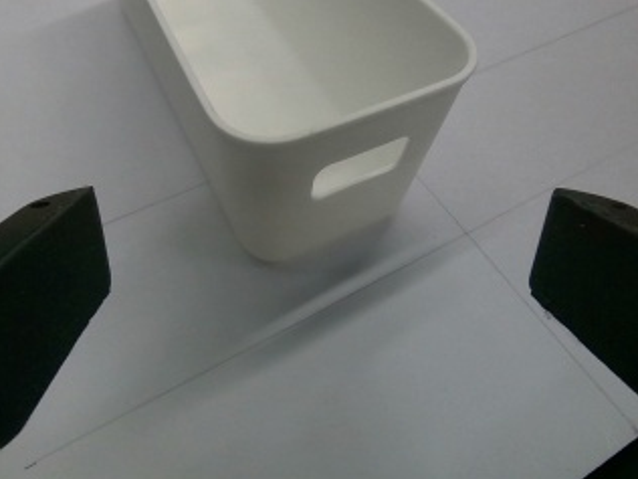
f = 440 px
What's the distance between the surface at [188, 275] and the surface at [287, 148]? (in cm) 10.0
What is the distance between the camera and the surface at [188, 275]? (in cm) 20.3
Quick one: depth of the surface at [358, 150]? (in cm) 15.1
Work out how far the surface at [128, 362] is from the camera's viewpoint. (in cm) 18.0
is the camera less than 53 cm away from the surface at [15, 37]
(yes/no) Yes.
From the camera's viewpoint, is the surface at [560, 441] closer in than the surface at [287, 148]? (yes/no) No.
